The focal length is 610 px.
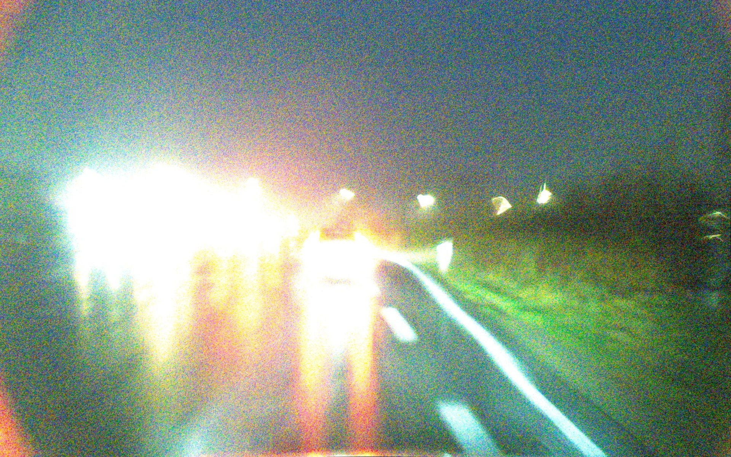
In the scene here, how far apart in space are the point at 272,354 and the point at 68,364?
2199 millimetres

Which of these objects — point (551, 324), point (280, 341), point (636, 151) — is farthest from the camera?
point (636, 151)

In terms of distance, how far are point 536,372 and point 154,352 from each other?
4.28 meters

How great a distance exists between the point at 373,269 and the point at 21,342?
29.5 feet

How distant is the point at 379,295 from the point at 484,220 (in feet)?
62.5

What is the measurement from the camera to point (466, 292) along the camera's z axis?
14886 millimetres

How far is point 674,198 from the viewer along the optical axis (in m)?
15.2

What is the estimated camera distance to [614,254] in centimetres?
1492

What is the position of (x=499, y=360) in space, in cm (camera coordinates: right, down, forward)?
(145, 147, 698)

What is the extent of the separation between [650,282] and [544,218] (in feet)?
32.8

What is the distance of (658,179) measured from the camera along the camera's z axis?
1438cm

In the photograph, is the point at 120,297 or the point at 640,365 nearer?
the point at 640,365

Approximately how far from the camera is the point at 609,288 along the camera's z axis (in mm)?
14550

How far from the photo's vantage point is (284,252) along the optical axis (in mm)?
15467

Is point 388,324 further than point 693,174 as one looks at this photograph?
No

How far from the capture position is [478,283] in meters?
16.4

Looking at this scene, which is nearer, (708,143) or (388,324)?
(388,324)

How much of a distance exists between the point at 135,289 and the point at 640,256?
11.6m

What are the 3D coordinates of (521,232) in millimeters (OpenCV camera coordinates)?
(6240, 302, 25672)

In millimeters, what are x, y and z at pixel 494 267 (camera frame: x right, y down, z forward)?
(4595, 1534, 22943)

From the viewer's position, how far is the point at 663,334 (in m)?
9.32

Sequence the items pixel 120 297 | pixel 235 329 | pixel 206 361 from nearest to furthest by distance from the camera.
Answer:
pixel 206 361, pixel 235 329, pixel 120 297

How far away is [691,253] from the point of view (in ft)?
44.1
